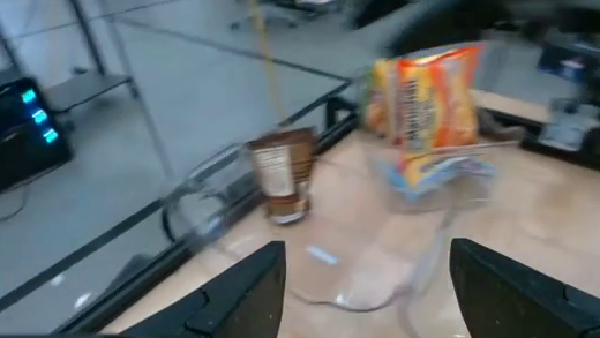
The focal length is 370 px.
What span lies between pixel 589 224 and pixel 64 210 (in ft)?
6.723

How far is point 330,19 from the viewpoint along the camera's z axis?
431.3cm

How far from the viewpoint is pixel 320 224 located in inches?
18.42

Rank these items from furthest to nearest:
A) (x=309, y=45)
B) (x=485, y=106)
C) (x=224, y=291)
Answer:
(x=309, y=45)
(x=485, y=106)
(x=224, y=291)

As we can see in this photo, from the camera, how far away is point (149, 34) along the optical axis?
4123 mm

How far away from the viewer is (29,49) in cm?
310.1

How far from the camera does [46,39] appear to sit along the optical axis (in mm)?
3202

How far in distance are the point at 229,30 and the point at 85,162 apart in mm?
2454

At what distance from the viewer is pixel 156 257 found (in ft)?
1.375

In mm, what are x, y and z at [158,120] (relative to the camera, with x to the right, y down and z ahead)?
(-923, -316, 2550)

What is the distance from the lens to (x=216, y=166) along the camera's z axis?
435 millimetres

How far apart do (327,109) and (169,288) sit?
0.417m

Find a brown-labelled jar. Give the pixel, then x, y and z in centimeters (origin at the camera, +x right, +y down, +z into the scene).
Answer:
(283, 174), at (-1.8, 0.7, 42.4)

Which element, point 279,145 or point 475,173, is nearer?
point 279,145

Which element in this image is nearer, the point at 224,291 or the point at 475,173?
the point at 224,291

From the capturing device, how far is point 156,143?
7.590 feet

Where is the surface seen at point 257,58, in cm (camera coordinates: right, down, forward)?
(-36.9, -98.9, 343.3)

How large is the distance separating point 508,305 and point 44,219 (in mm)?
2124
